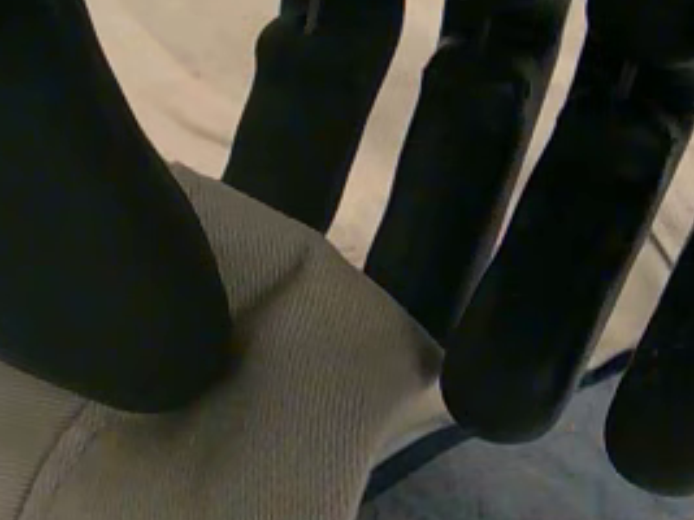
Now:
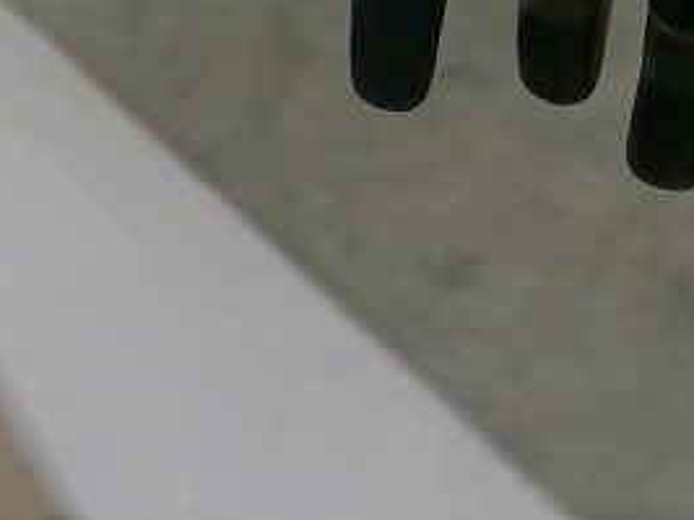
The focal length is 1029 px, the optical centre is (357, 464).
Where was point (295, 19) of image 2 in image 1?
out of view
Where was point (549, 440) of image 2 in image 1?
out of view
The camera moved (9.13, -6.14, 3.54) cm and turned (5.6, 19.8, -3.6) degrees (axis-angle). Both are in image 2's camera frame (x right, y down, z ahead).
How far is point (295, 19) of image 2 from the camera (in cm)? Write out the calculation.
Match in image 1: out of view, so can't triangulate
Depth by eye ≈ 65.8 cm
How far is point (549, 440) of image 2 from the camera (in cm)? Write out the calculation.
Match in image 1: out of view, so can't triangulate
Depth by eye ≈ 67.9 cm
